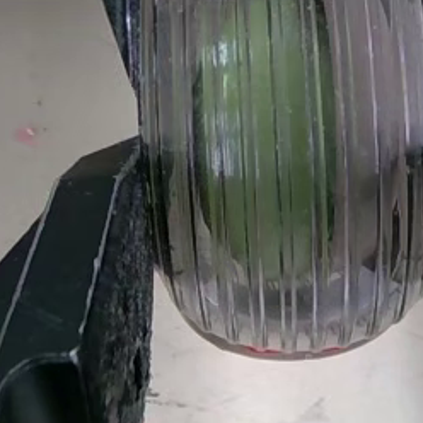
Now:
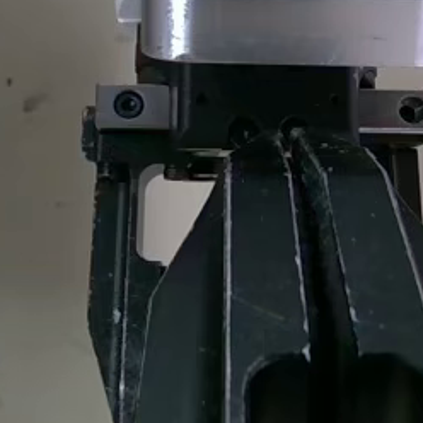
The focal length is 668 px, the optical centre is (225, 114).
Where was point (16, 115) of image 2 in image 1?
out of view
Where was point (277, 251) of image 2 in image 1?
on the gripper
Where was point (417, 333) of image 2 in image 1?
on the gripper
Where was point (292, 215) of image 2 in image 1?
on the gripper
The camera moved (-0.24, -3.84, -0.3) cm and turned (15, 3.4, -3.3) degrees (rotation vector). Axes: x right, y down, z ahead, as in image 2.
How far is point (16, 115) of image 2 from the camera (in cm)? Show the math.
Match in image 1: out of view, so can't triangulate
Depth by eye ≈ 21.0 cm
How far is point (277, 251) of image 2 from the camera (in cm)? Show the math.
Match in image 1: it moves with the camera, so can't triangulate
Depth by eye ≈ 6.5 cm
